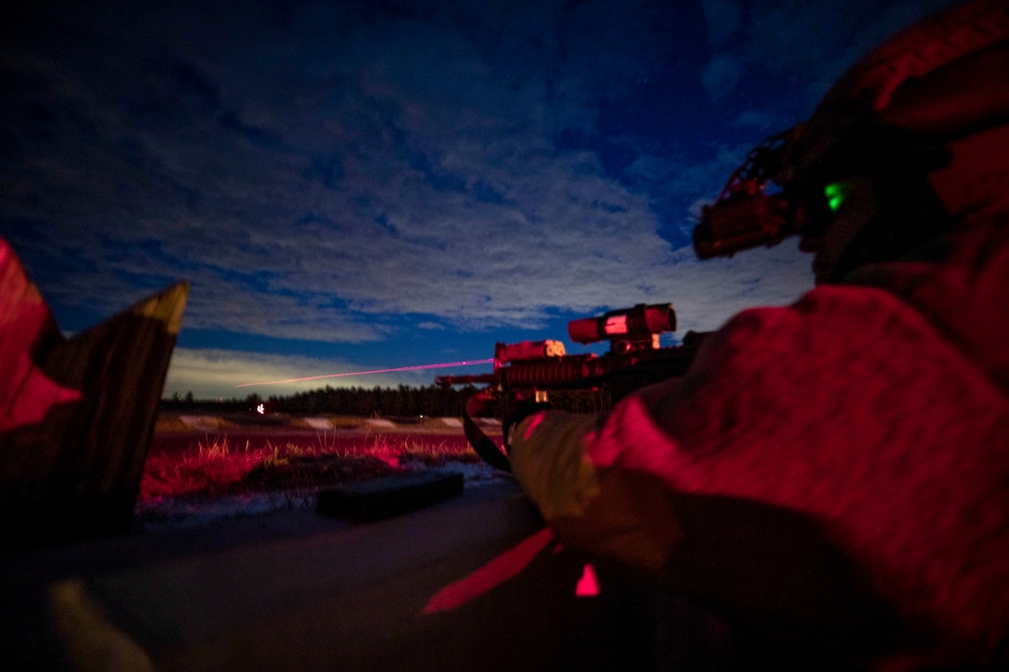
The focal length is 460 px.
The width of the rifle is 82 millimetres.
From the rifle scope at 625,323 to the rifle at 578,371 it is 81 millimetres.
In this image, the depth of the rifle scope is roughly 571 millimetres.
